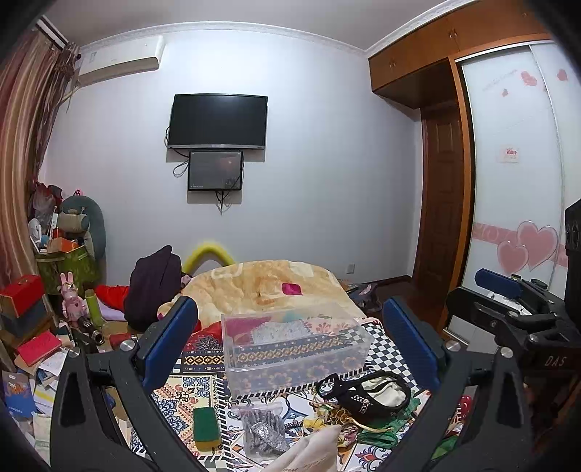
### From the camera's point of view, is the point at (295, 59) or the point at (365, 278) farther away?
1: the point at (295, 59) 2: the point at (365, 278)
2

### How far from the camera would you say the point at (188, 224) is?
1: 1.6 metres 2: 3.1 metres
1

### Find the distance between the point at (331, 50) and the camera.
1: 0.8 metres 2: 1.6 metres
2

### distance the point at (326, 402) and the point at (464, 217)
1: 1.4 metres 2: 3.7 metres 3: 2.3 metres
1

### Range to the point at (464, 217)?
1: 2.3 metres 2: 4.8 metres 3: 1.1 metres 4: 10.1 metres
3

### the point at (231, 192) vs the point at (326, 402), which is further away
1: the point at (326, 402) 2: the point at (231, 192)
2

